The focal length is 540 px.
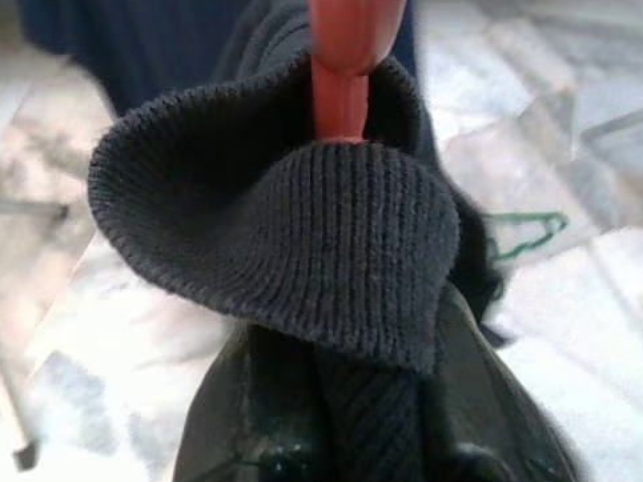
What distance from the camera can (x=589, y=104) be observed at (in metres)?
1.209

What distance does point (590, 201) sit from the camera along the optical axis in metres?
1.048

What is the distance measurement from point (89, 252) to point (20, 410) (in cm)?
29.2

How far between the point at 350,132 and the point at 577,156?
117.3 centimetres

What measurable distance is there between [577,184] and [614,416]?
1.483 ft

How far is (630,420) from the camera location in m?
0.823

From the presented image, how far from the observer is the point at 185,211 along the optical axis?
2.86 inches

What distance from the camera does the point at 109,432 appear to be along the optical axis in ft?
2.592

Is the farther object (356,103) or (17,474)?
(17,474)

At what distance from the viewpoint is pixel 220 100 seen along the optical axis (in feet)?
0.232

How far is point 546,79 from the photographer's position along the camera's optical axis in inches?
49.63

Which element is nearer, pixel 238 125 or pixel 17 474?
pixel 238 125

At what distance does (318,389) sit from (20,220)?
111.5cm

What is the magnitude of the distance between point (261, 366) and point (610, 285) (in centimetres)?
101.5

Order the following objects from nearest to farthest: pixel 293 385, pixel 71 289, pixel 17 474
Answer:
1. pixel 293 385
2. pixel 17 474
3. pixel 71 289

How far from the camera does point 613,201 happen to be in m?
1.049

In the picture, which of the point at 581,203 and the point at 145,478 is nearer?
the point at 145,478

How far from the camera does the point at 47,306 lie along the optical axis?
0.903 m

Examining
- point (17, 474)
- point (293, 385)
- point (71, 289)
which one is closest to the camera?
point (293, 385)

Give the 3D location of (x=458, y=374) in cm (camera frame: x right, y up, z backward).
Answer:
(1.6, -1.6, -6.4)

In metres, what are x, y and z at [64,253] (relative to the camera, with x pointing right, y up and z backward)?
(-0.473, -0.023, -0.966)

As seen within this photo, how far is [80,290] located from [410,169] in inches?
38.03

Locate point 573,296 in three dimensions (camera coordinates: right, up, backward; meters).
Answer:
(0.423, -0.093, -0.933)
